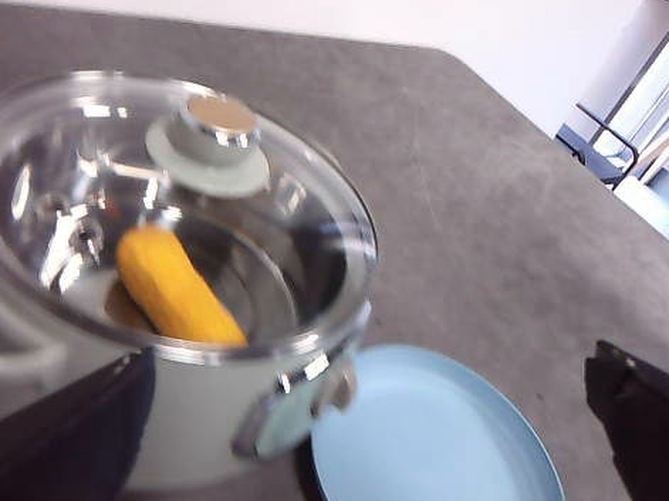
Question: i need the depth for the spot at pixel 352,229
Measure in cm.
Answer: Roughly 44.5 centimeters.

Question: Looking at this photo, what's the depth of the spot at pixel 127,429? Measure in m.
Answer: I'd say 0.098 meters.

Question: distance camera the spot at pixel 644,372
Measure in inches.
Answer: That's 3.7 inches.

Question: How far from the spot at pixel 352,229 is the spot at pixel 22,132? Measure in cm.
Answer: approx 20.8 centimeters

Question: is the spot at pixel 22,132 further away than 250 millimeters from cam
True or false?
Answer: True

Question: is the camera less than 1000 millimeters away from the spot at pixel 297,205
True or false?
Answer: True

